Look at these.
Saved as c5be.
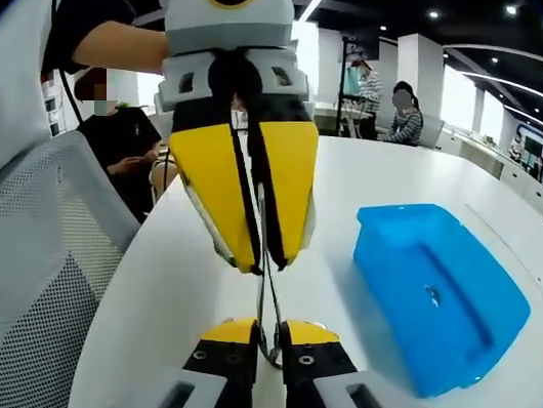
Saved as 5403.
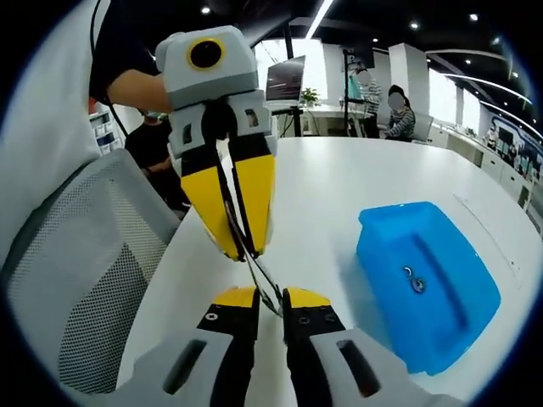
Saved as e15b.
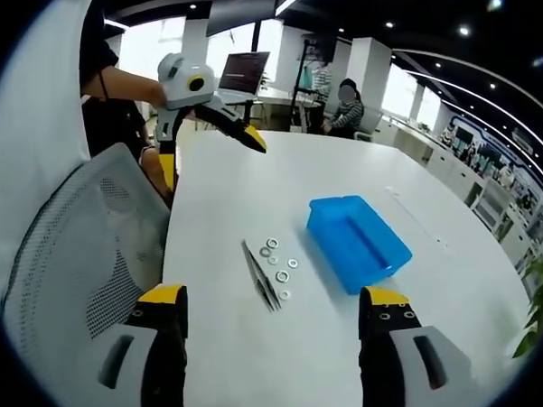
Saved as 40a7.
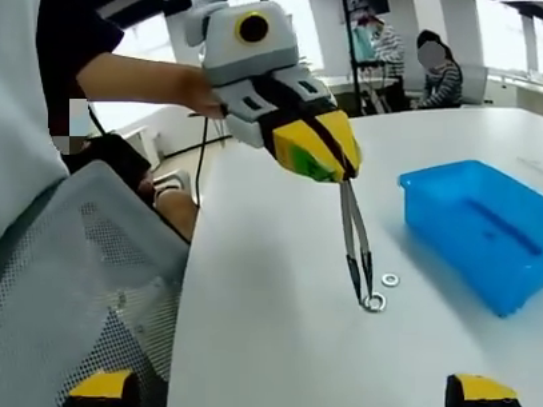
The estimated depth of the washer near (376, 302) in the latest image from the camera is 0.196 m.
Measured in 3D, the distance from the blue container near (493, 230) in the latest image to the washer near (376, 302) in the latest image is 0.162 m.
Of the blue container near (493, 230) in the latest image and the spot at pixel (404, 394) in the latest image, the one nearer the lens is the spot at pixel (404, 394) in the latest image.
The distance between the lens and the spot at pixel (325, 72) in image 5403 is 3.175 m.
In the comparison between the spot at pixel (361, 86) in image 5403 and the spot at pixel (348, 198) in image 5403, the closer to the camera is the spot at pixel (348, 198) in image 5403.
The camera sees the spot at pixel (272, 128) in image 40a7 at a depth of 0.171 m.
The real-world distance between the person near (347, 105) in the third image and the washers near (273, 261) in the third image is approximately 2.313 m.
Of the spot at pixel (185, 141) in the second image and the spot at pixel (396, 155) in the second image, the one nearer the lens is the spot at pixel (185, 141) in the second image.
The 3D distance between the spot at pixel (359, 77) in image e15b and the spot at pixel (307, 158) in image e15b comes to 4.132 m.
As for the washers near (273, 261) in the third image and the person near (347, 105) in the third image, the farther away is the person.
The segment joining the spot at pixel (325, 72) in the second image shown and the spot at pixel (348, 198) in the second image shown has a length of 4.414 m.
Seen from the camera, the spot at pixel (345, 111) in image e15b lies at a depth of 1.996 m.
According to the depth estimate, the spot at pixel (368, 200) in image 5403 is 0.269 m from the camera.
